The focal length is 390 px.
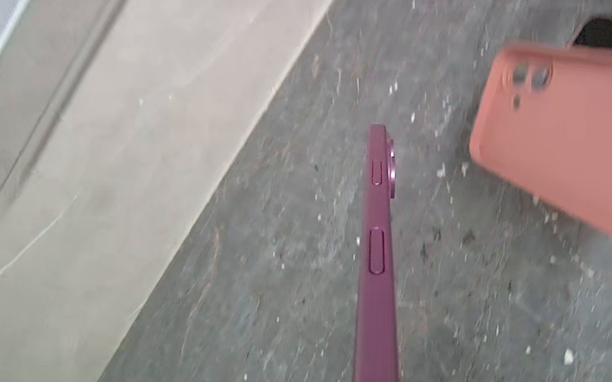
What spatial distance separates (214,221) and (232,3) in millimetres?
292

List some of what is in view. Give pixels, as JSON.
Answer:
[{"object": "purple phone", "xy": [377, 286]}]

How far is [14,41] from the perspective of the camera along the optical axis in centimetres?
50.2

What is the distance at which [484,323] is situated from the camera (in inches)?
11.67

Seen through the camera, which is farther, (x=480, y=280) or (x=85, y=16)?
(x=85, y=16)

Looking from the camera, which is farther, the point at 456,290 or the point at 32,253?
the point at 32,253

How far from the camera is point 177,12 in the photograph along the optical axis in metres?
0.551

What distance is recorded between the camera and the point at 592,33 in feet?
0.950

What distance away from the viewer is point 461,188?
34.8cm

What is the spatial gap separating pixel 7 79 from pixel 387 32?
43.9 centimetres

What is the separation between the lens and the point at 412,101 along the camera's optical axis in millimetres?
425

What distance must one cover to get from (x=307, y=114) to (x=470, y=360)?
0.364m

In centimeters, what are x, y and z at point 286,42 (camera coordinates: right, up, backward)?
(-2.4, 21.6, -62.9)

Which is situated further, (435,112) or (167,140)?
(167,140)

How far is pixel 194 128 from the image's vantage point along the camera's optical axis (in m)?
0.631

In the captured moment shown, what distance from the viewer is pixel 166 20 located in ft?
1.807

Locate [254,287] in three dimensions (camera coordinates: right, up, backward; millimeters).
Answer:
(-60, -113, -517)

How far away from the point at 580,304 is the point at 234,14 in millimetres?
537
